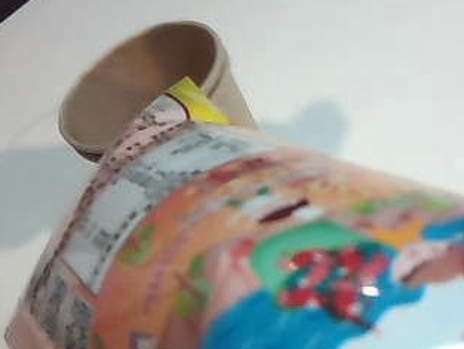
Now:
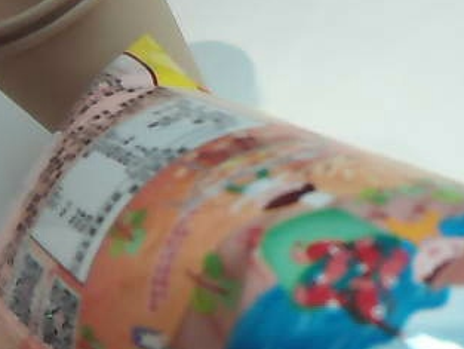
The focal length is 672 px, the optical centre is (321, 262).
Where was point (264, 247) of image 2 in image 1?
moved
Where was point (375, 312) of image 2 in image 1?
moved
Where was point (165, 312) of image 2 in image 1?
moved
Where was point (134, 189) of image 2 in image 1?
moved
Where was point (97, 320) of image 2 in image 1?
moved
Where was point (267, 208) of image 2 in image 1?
moved
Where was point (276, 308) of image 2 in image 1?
moved
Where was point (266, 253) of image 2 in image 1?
moved
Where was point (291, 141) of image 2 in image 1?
moved
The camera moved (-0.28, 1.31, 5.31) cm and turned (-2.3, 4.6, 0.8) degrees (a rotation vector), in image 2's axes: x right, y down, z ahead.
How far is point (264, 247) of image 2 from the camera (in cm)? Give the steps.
Match in image 1: it moved, so can't triangulate
Depth by eye ≈ 7.7 cm
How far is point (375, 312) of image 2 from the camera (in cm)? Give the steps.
Match in image 1: it moved, so can't triangulate
Depth by eye ≈ 6.6 cm
